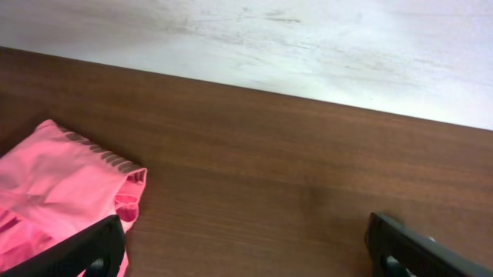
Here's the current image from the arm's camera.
What's the approach-axis offset to the salmon-pink cloth garment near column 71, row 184 from the fingertips? Roughly is fine. Answer: Approx. 181 millimetres.
lateral offset of the salmon-pink cloth garment from the gripper fingers? Roughly is fine. Answer: 218 millimetres to the left.
